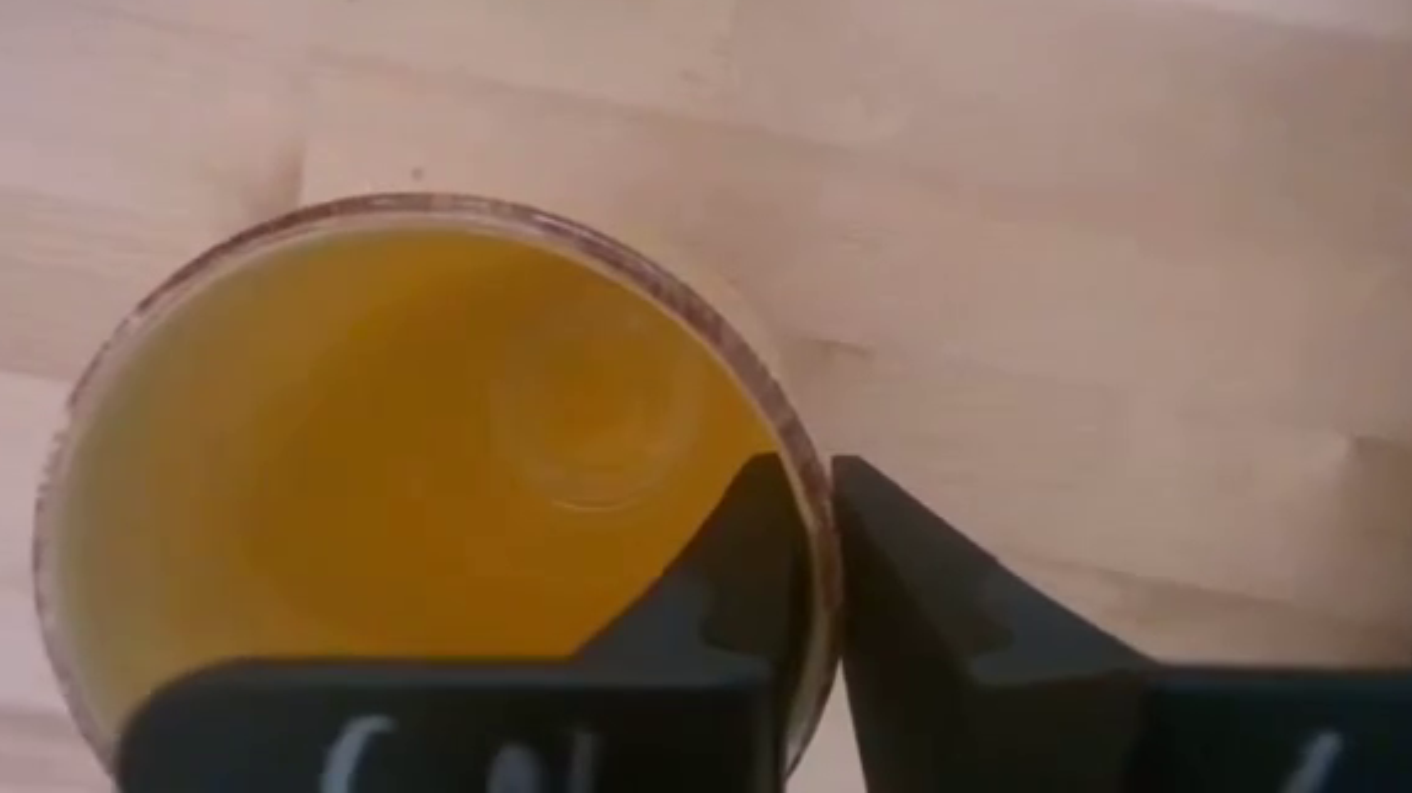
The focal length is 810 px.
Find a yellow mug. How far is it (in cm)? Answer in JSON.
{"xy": [422, 412], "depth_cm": 12.7}
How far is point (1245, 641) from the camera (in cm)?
20.7
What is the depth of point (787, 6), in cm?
18.9
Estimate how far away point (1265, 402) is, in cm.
19.9
